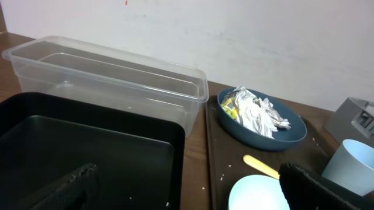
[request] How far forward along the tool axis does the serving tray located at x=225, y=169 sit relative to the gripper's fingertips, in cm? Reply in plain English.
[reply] Along the gripper's pointing direction, the serving tray located at x=225, y=169 lies ahead of the fingertips by 16.8 centimetres.
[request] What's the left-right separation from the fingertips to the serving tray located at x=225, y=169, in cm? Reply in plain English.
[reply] The sideways correction needed to align the end effector with the serving tray located at x=225, y=169 is 6.2 centimetres right.
